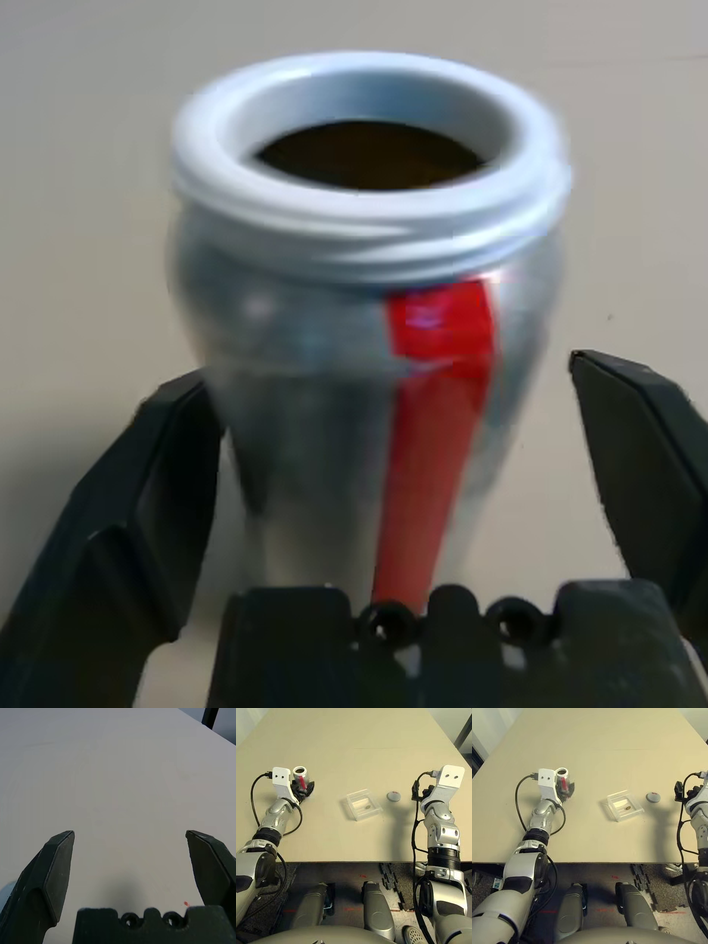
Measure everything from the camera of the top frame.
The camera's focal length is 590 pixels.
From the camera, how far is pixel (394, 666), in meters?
0.056 meters.
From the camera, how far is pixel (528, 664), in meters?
0.055 meters.
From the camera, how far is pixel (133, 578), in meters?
0.078 meters.
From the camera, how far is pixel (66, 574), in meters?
0.067 meters.
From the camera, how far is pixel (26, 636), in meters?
0.061 meters.
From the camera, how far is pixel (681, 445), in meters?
0.081 meters.
